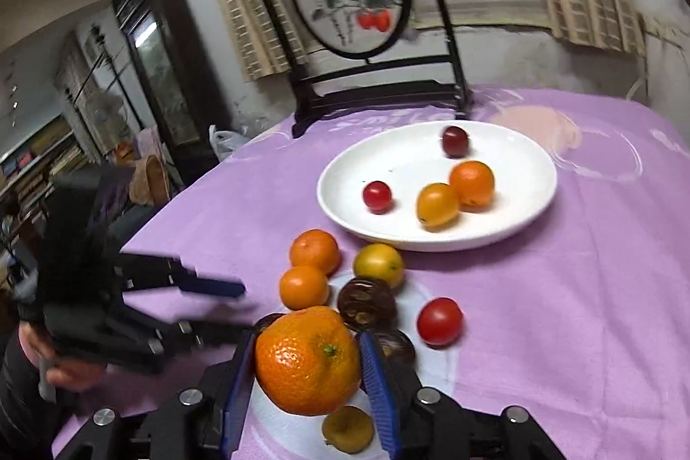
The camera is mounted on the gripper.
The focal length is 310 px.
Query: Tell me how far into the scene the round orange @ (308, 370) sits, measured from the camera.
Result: Roughly 4.0 inches.
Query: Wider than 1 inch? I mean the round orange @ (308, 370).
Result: Yes.
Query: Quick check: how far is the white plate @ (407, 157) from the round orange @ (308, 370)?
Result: About 13.2 inches apart.
